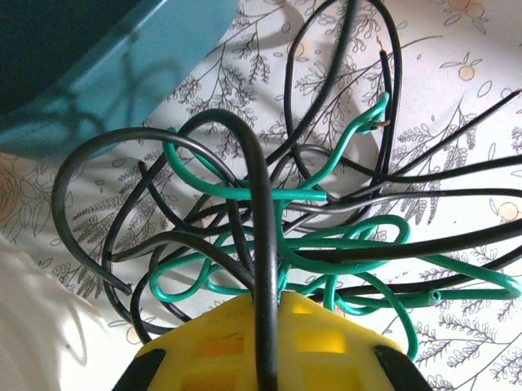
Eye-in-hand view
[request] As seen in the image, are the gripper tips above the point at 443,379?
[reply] Yes.
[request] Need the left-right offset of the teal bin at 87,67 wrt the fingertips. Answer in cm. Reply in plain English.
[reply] The lateral shift required before the jaws line up with the teal bin at 87,67 is 5.6 centimeters left.
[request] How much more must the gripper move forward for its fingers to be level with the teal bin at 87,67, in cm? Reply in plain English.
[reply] Moving straight along its axis, the tool tip reaches the level of the teal bin at 87,67 after 3.5 centimeters.
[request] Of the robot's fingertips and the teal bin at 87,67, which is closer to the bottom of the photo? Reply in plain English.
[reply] The robot's fingertips are nearer the bottom of the photo than the teal bin at 87,67.
